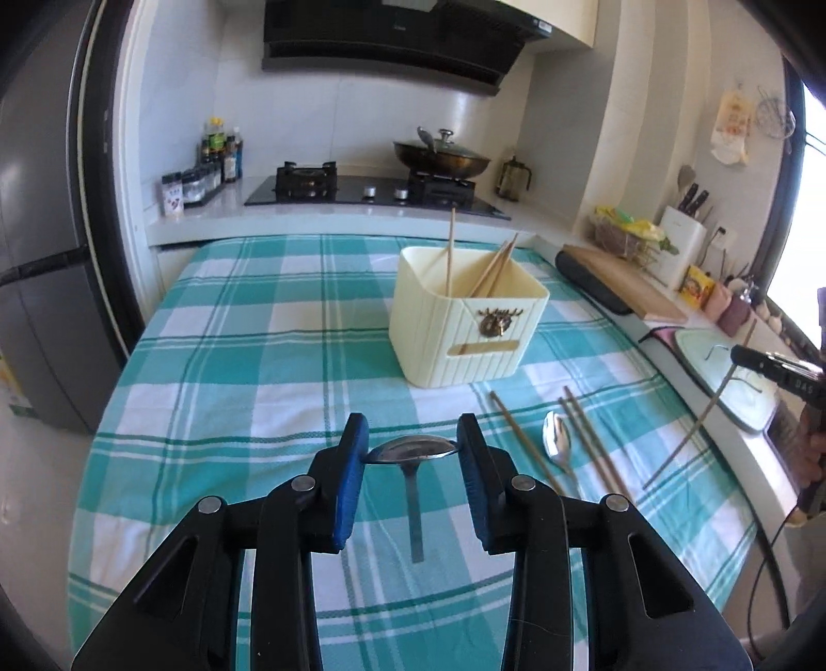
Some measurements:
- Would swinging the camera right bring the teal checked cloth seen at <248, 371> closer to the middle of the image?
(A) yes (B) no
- (B)
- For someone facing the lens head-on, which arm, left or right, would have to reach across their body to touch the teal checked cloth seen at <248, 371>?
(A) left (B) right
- (A)
